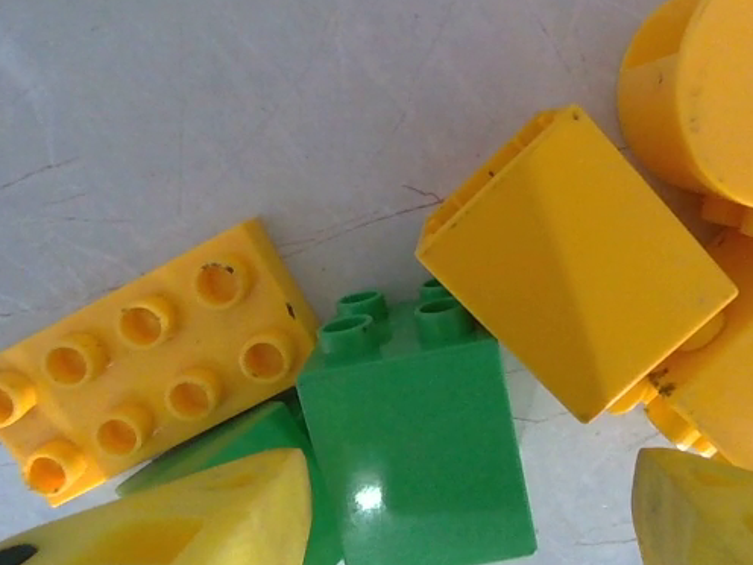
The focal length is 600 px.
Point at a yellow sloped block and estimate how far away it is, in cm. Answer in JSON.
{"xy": [573, 284], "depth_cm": 8.8}
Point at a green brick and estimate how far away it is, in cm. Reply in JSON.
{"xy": [421, 459], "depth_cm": 9.3}
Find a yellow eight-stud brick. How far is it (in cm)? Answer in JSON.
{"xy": [140, 353], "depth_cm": 11.0}
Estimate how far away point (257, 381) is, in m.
0.11
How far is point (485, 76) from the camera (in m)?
0.11
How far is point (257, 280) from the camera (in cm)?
11.0
